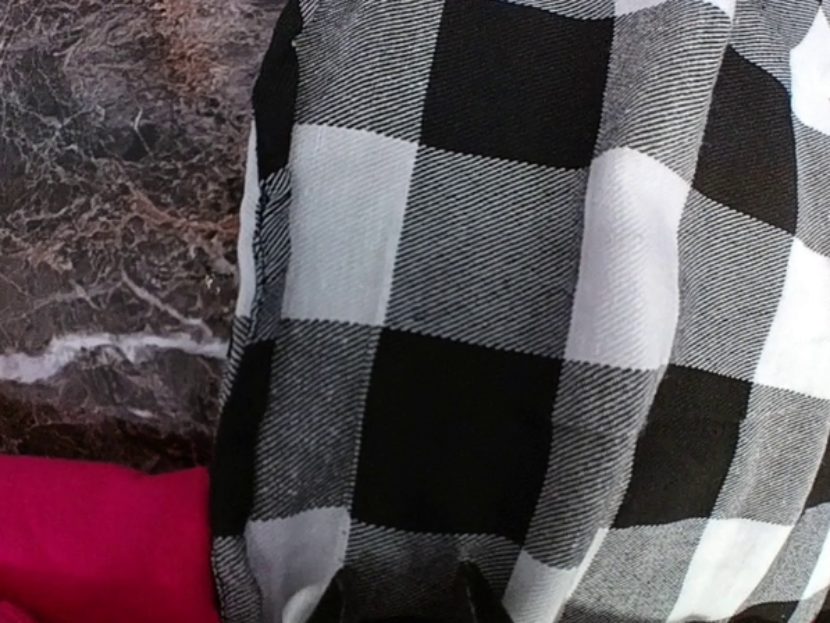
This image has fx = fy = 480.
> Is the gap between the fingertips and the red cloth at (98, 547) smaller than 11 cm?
yes
